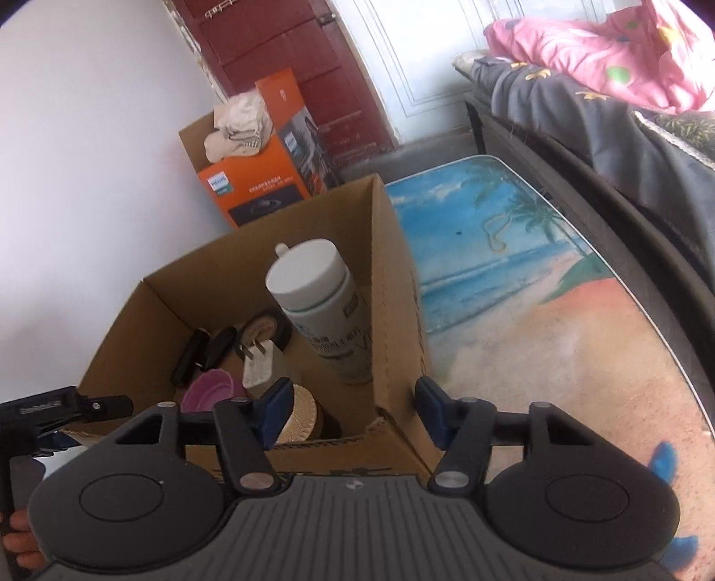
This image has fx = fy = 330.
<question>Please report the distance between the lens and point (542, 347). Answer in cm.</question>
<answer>21 cm</answer>
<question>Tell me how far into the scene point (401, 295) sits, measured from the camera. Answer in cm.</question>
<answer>17 cm</answer>
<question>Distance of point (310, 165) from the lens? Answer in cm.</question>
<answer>128 cm</answer>
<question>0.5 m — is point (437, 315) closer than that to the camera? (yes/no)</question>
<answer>Yes</answer>
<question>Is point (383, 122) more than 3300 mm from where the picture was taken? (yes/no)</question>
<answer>No</answer>
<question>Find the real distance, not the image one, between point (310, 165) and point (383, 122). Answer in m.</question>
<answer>0.73 m</answer>
